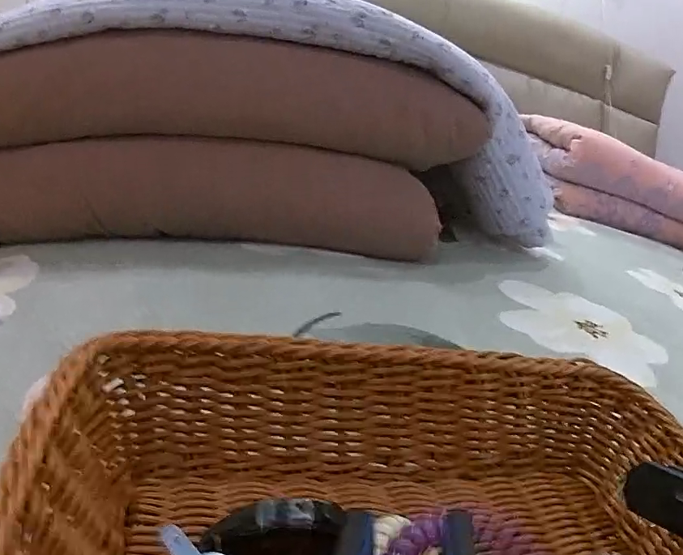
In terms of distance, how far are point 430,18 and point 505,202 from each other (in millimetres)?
1110

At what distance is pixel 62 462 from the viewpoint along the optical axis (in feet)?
0.485

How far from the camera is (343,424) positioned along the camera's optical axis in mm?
220

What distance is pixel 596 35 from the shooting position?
1500 millimetres

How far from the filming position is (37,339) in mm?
310

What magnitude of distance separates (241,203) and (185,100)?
0.124 m

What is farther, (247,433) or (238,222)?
(238,222)

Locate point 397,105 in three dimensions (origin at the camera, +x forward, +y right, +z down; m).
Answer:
(0.511, 0.053, -0.185)

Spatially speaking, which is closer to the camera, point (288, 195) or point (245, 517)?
point (245, 517)

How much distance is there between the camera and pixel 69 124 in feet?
1.455

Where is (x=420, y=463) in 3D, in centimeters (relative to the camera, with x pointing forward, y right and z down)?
(22.5, 3.7, 8.9)

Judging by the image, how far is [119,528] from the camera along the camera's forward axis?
169 millimetres

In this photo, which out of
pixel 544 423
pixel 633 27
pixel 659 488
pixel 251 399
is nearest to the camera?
pixel 659 488

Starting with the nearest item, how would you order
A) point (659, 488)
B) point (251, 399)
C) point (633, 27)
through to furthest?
point (659, 488)
point (251, 399)
point (633, 27)

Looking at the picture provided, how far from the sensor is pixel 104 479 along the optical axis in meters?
0.177

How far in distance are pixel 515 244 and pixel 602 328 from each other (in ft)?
0.863

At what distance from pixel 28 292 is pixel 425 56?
0.445 m

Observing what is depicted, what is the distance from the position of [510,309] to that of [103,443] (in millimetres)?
391

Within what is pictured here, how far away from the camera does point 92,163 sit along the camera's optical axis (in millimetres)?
457

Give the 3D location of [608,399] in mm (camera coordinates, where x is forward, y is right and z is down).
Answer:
(237, 143, 62)

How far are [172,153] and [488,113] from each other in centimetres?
34.2

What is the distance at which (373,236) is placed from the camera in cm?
53.1
